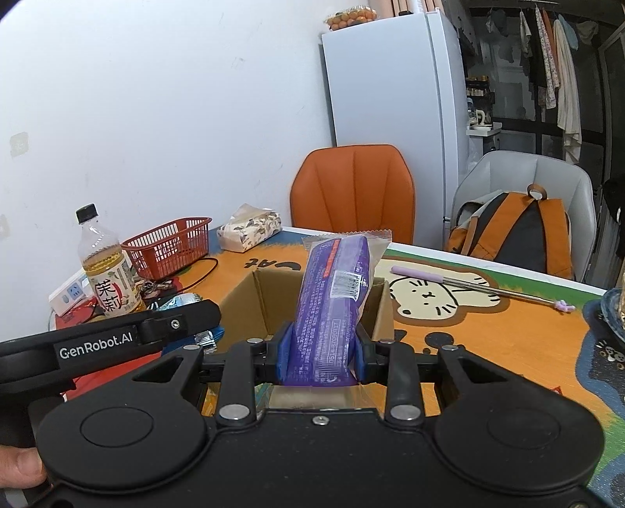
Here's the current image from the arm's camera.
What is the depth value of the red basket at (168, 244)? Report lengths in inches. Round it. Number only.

22

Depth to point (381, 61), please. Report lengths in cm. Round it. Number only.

94

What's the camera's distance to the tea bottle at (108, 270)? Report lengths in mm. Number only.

309

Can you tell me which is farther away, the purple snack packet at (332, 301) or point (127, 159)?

point (127, 159)

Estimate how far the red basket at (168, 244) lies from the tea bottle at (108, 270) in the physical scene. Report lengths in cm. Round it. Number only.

26

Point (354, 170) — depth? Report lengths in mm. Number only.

1120

